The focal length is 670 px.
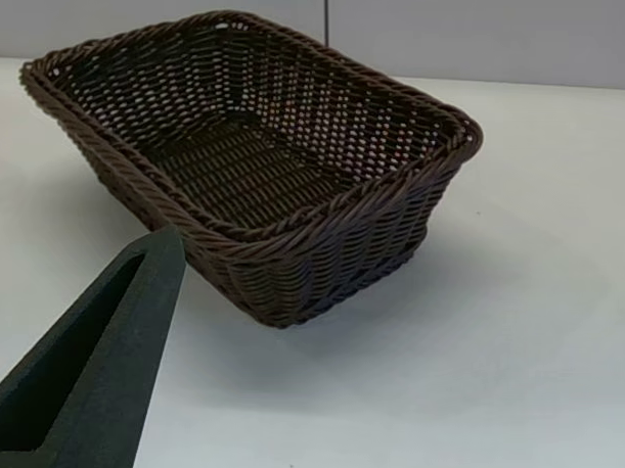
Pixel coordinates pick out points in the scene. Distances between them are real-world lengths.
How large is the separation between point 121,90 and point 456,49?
36.4cm

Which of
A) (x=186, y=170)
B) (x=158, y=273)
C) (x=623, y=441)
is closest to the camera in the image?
(x=158, y=273)

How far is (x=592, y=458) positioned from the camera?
0.349m

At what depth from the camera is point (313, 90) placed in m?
0.556

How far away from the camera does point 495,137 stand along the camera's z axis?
649mm

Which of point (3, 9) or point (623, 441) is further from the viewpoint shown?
point (3, 9)

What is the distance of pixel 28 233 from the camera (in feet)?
1.666

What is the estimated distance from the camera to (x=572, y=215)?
1.774 ft

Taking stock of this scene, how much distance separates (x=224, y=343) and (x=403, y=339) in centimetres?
11.3

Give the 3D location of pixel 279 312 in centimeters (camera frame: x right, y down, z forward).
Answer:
(-2.0, 4.9, 41.2)

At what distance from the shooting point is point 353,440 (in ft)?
1.172

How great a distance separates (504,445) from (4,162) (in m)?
0.486

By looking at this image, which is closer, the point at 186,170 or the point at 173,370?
the point at 173,370

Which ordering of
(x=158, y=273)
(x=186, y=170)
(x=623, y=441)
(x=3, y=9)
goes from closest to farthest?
1. (x=158, y=273)
2. (x=623, y=441)
3. (x=186, y=170)
4. (x=3, y=9)

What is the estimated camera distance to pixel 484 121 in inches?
26.64

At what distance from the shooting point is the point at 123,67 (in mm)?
555

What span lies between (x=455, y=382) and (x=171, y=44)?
14.85 inches

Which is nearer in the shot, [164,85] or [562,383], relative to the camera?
[562,383]

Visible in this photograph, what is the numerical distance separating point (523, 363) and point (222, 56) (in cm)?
38.6

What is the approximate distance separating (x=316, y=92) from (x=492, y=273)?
206 mm

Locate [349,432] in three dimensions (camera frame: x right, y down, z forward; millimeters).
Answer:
(21, 111, 362)

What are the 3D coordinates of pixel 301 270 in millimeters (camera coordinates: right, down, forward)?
(-6, 22, 387)

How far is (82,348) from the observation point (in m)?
0.097
